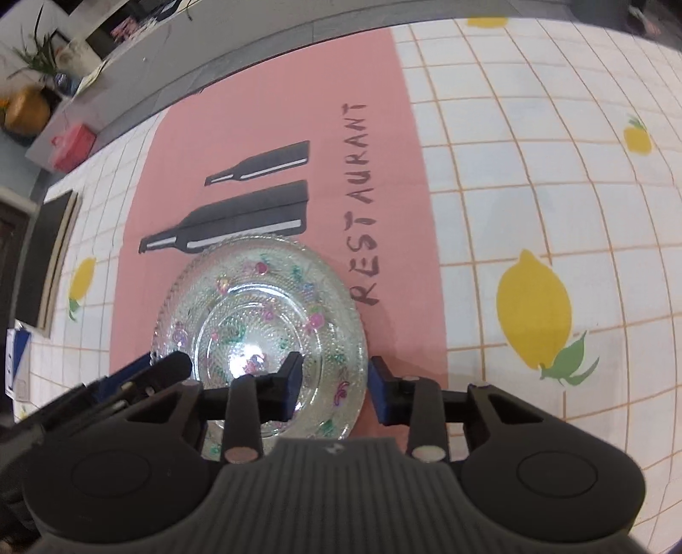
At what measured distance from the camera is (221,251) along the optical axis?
0.659 ft

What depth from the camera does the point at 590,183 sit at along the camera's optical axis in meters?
0.16

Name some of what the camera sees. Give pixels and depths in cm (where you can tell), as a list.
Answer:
- clear glass plate [256,298]
- pink placemat [273,128]: 25.2 cm

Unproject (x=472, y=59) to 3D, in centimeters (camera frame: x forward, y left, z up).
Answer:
(21.2, -12.2, 20.3)

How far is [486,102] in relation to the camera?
0.648ft

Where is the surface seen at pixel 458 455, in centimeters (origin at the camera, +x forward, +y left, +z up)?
(14.0, -6.3, -8.6)

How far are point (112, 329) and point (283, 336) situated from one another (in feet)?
0.66

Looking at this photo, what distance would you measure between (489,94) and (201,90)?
329mm

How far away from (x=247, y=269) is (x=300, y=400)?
0.09 metres

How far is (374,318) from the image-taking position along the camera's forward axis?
186mm

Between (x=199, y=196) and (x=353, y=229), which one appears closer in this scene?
(x=353, y=229)

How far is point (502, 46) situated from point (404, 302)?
0.27 meters

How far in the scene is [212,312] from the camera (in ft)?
0.67

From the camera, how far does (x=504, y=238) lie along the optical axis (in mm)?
173

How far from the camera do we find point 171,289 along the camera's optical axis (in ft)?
0.68

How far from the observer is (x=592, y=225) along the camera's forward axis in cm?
15.5

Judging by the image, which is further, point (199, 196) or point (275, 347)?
point (199, 196)

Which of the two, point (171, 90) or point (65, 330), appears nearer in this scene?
point (65, 330)
